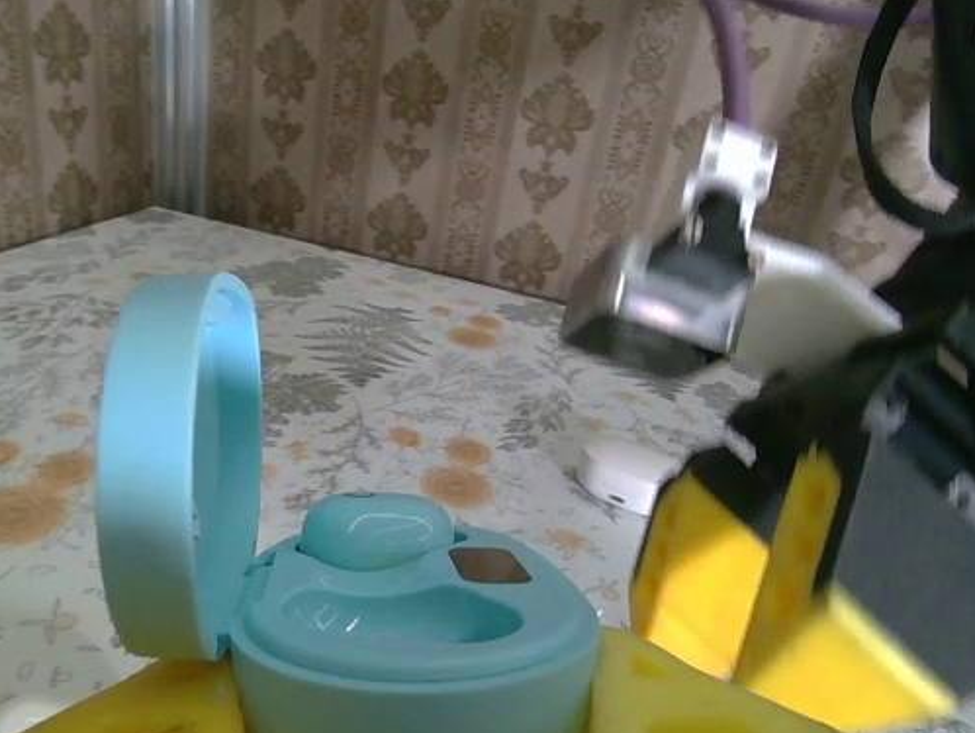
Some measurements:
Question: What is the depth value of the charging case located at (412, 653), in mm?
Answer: In camera coordinates, the charging case located at (412, 653) has a depth of 67 millimeters.

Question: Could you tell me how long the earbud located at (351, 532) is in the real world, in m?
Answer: In the real world, the longest dimension of the earbud located at (351, 532) is about 0.019 meters.

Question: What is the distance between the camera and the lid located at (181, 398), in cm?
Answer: The lid located at (181, 398) sits 6.2 centimeters from the camera.

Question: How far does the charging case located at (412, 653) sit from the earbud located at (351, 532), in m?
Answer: The direct distance between the earbud located at (351, 532) and the charging case located at (412, 653) works out to 0.028 meters.

